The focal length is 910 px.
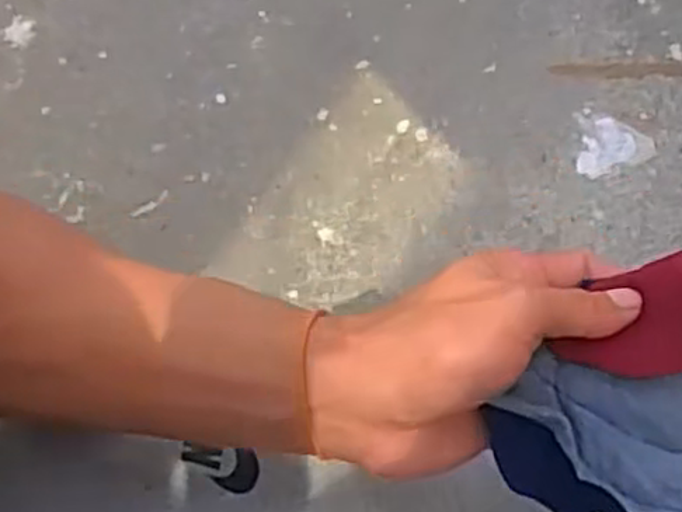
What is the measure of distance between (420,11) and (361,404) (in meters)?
0.636

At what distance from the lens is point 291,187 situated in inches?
33.10

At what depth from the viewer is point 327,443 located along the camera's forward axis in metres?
0.341

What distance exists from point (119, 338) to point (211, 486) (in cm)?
8.9

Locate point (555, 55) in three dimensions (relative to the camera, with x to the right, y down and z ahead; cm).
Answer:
(20.7, -19.4, 85.1)

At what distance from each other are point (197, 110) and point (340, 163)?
0.149m

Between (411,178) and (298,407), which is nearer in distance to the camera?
(298,407)

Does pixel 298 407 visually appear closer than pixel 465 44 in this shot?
Yes

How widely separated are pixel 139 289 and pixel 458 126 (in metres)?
0.534

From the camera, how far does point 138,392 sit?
349 millimetres

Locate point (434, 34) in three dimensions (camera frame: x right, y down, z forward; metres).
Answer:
(0.092, -0.218, 0.875)

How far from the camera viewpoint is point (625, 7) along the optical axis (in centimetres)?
86.0

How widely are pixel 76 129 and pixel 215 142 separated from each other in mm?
133

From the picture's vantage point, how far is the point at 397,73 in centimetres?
86.6

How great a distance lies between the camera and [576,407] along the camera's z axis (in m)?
0.354

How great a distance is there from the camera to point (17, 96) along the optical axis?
0.910 m

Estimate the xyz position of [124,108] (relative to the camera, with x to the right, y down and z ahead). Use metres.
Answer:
(-0.204, -0.142, 0.886)

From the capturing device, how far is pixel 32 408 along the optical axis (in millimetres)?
365

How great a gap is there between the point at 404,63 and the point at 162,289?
0.562 m

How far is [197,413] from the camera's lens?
1.144 ft
